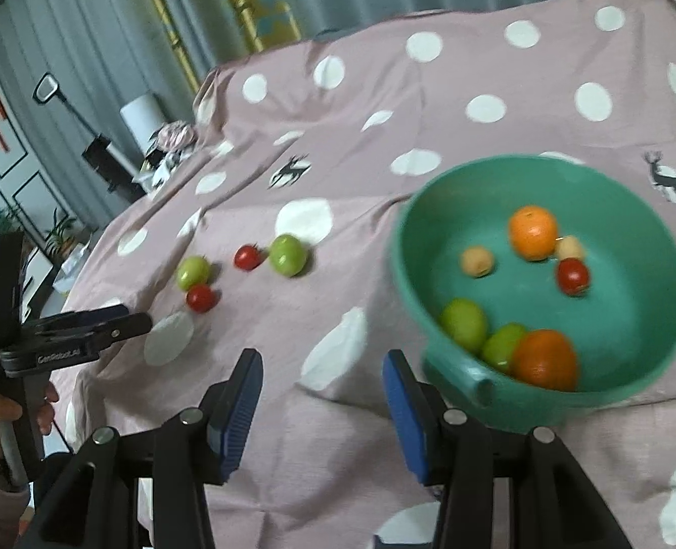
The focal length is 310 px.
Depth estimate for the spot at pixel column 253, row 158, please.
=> The spot at pixel column 253, row 158 sits about 57.3 cm away.
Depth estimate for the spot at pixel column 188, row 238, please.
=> The spot at pixel column 188, row 238 sits about 38.3 cm away.
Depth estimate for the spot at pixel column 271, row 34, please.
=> The spot at pixel column 271, row 34 sits about 82.6 cm away.
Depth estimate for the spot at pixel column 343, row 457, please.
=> The spot at pixel column 343, row 457 sits about 13.7 cm away.
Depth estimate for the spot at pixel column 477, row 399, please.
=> The spot at pixel column 477, row 399 sits about 11.0 cm away.
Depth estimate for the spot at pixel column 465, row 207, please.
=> The spot at pixel column 465, row 207 sits about 24.0 cm away.
